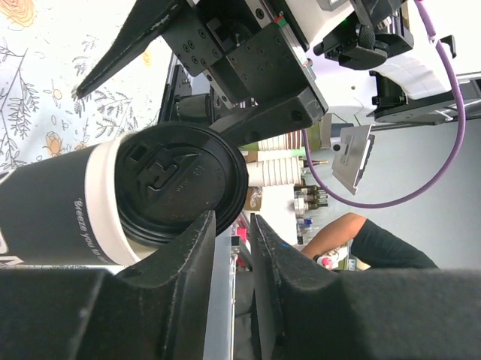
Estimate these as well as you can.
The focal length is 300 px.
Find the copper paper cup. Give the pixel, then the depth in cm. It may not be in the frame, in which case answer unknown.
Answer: unknown
